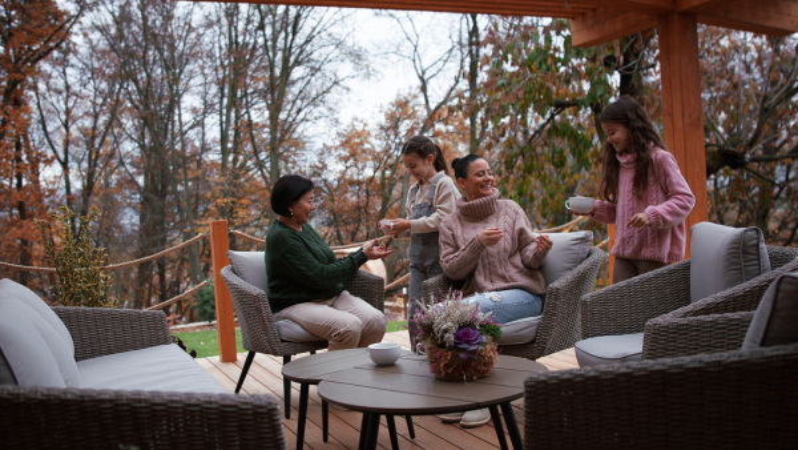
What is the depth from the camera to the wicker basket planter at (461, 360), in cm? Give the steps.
Edges: (427, 360), (497, 358)
Actual size across the line of sight ≈ 21.7 cm
Size in pixels = √((497 - 427)² + (360 - 358)²) = 70 px
Focal length ≈ 650 px
Distance = focal length × actual size / size in pixels = 650 × 21.7 / 70 = 201.5 cm
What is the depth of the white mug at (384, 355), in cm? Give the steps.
Edges: (367, 351), (402, 351)
Actual size across the line of sight ≈ 12.2 cm
Size in pixels = 402 - 367 = 35 px
Distance = focal length × actual size / size in pixels = 650 × 12.2 / 35 = 226.6 cm
